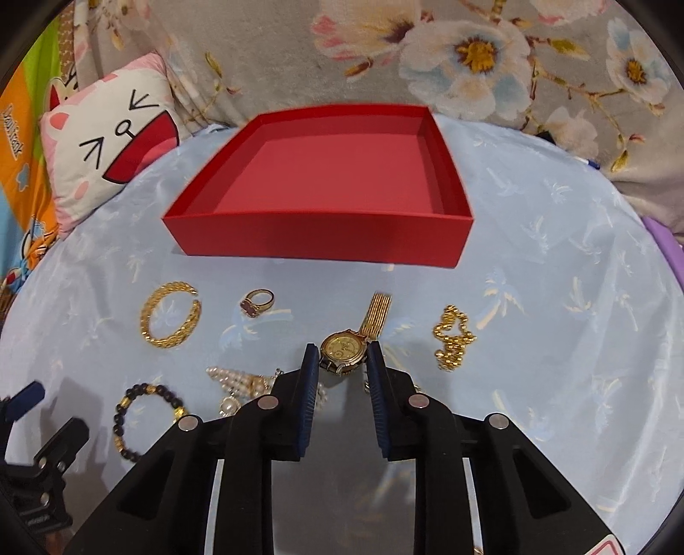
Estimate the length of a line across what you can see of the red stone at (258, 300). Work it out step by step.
Real size ≈ 2.5 cm
Edges: (242, 311), (272, 292)
Size in the image = √((272 − 242)² + (311 − 292)²) = 36 px
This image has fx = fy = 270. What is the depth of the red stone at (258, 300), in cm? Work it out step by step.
Depth = focal length × real size ÷ size in the image = 270 × 2.5 ÷ 36 = 18.8 cm
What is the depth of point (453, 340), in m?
0.151
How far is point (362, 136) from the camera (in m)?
0.322
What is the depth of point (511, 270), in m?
0.181
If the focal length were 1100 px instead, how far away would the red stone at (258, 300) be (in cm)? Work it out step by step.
Depth = focal length × real size ÷ size in the image = 1100 × 2.5 ÷ 36 = 76.4 cm
